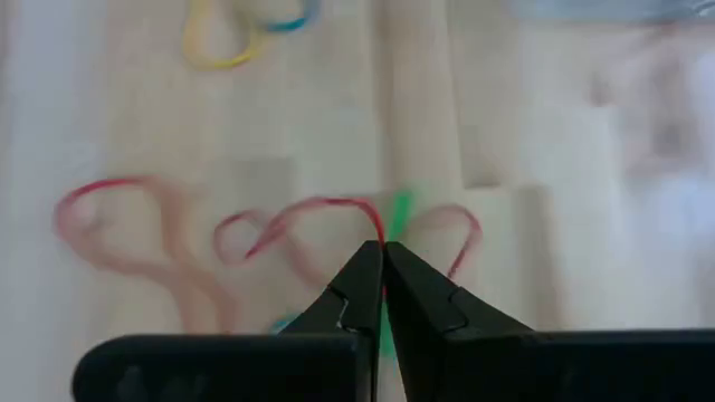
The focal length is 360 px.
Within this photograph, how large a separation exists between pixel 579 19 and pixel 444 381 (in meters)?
0.228

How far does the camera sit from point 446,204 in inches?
7.22

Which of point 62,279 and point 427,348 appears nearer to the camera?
point 427,348

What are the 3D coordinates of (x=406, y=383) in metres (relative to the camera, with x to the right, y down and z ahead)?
(0.012, 0.043, 0.085)

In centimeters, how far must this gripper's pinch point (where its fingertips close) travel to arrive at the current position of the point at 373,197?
7.4

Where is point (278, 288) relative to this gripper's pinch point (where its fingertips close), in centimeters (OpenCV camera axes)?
(-4.6, 2.3, 6.1)

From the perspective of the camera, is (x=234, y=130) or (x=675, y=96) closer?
(x=234, y=130)

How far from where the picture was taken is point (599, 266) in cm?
18.6

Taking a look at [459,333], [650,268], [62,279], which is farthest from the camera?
[650,268]

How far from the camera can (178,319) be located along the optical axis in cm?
16.4

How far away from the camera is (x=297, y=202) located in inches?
6.96

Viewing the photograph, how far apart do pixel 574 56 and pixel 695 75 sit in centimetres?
7.4

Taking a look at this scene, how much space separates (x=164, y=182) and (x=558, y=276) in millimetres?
200

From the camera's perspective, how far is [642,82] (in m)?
0.204

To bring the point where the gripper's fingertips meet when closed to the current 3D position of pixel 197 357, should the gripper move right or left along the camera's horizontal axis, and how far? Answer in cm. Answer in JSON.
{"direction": "left", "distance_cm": 2.5}

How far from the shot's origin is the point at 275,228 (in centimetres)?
17.4

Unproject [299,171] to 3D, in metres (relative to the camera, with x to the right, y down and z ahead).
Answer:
(-0.027, -0.014, 0.179)

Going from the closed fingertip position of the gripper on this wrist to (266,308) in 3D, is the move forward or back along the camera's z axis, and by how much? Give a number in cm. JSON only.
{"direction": "forward", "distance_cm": 5.9}

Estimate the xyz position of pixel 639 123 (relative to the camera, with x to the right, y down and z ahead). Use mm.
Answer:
(159, -43, 201)

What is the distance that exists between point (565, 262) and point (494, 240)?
0.039m

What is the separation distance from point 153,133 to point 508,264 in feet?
0.613

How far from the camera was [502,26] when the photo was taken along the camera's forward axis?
20.1cm

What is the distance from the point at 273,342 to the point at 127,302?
0.535 ft

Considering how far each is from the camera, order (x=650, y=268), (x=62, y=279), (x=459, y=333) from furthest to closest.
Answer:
(x=650, y=268), (x=62, y=279), (x=459, y=333)

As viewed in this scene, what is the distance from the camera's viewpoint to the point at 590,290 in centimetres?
18.4

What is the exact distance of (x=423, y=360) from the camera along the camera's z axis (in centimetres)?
7.1
